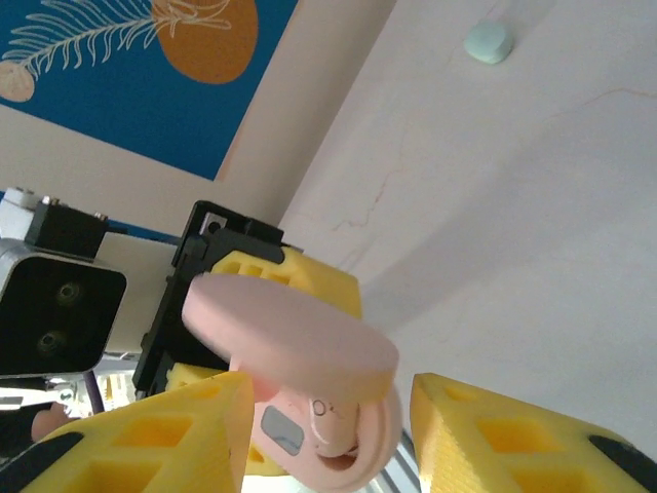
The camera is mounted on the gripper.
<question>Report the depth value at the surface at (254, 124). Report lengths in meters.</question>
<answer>0.708</answer>
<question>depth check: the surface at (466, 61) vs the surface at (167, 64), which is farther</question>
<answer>surface at (167, 64)</answer>
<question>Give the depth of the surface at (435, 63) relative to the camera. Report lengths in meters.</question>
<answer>0.559</answer>
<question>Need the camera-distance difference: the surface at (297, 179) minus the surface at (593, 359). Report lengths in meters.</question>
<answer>0.460</answer>
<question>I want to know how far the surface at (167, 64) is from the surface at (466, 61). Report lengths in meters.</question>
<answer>0.429</answer>
